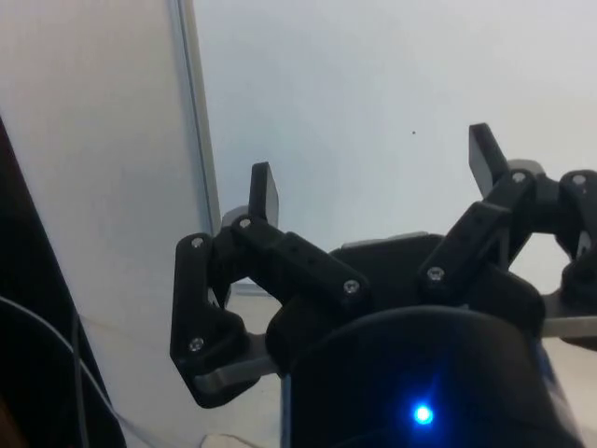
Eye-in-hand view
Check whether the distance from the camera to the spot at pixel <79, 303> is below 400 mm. no
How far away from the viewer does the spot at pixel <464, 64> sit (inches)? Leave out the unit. 16.4
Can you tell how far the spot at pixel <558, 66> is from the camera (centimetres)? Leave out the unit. 41.1
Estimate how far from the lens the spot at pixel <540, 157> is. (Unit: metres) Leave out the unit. 0.462
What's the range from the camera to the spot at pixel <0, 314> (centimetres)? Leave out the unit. 77.4
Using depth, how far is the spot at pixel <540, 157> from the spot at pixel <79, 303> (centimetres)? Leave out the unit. 50.7
